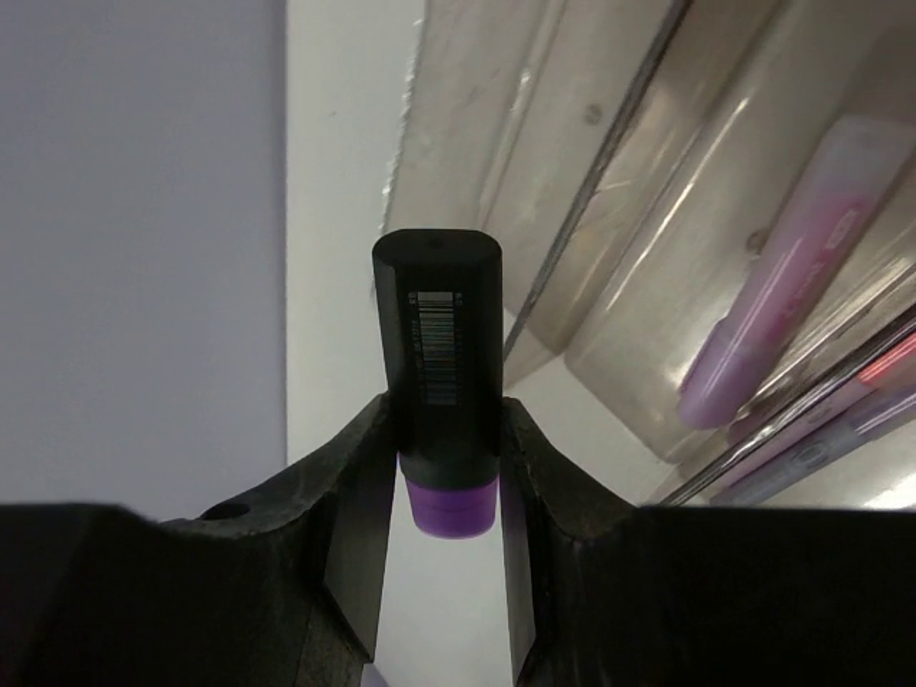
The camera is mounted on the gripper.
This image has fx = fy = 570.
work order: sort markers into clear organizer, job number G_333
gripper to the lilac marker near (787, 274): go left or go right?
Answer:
right
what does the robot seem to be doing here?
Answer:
it seems to be picking up a marker from, or putting it into, a clear organizer.
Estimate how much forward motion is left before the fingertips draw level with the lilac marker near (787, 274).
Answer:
~0.046 metres
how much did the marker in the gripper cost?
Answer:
can't tell from the photo
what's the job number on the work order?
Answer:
G_333
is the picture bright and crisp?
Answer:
no, it's dim and a bit blurry
